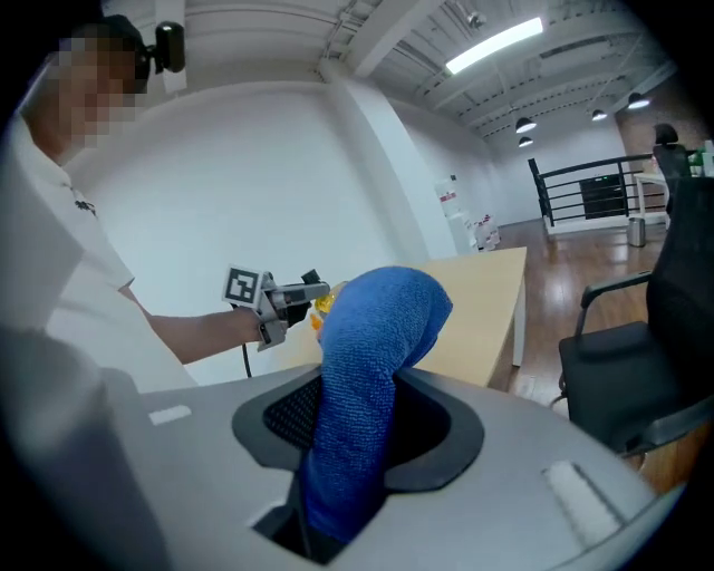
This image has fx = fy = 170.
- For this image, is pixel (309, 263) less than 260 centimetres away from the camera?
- Yes
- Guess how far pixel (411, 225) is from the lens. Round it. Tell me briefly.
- In this image, the depth of pixel (411, 225) is roughly 137 centimetres.
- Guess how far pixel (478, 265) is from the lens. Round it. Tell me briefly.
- The distance from the camera to pixel (478, 265) is 66 centimetres.
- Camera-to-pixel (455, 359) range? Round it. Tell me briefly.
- The estimated depth of pixel (455, 359) from the camera is 32 centimetres.
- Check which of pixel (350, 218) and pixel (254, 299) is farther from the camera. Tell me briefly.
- Ranking pixel (350, 218) and pixel (254, 299) by depth, the farther comes out as pixel (350, 218).
